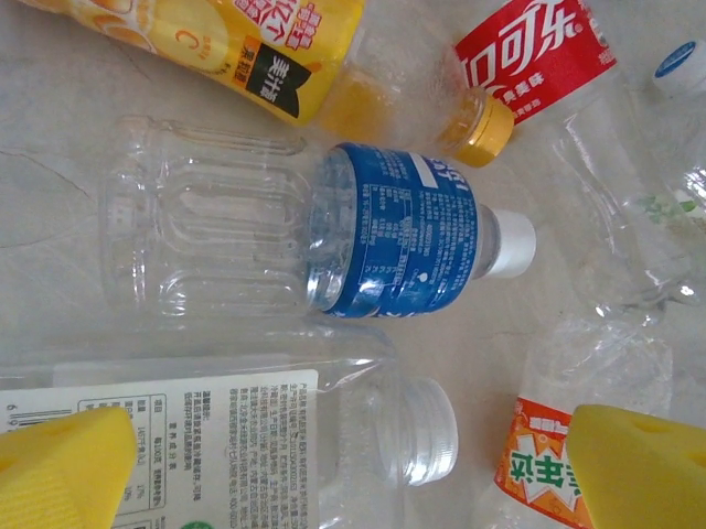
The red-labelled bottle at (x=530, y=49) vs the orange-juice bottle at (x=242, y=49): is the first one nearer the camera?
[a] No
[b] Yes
a
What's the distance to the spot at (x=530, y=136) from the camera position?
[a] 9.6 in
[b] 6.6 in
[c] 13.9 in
a
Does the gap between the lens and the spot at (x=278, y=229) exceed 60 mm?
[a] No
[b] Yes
b
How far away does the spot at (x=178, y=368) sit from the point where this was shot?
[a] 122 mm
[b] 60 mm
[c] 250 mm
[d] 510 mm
a
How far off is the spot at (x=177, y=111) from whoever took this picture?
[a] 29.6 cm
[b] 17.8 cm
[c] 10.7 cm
b
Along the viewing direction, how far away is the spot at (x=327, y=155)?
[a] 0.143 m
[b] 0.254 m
a
